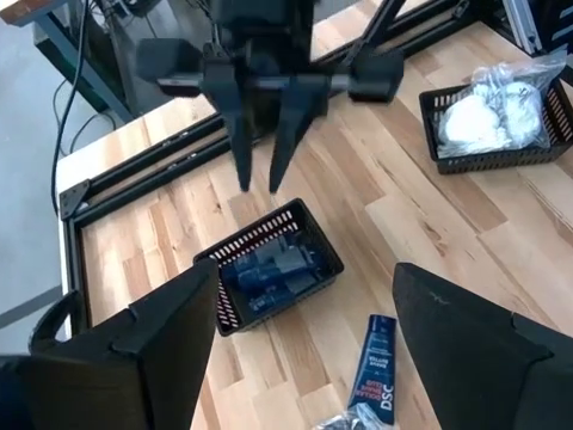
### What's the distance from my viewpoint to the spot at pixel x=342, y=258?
489 millimetres

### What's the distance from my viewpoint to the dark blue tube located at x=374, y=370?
398 millimetres

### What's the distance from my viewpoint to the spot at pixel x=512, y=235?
448 millimetres

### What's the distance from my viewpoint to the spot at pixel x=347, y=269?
480 millimetres

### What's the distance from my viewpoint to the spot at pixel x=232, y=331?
419 millimetres

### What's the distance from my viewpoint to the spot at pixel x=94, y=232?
622 millimetres

